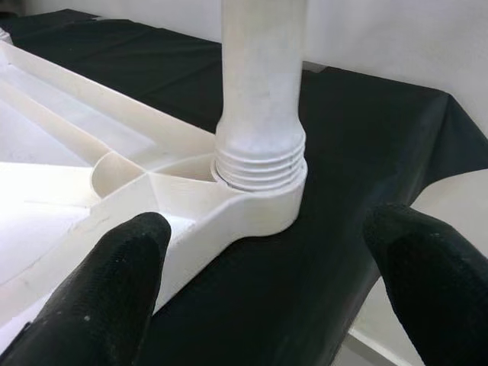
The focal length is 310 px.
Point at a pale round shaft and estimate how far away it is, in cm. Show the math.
Position in the image: (260, 131)
Endpoints: (223, 93), (298, 96)
Size in pixels = √((298 - 223)² + (96 - 93)²) = 75 px
Actual size ≈ 3.8 cm
Depth = focal length × actual size / size in pixels = 310 × 3.8 / 75 = 15.7 cm
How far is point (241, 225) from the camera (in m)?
0.18
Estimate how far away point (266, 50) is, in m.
0.14
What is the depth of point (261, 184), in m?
0.17
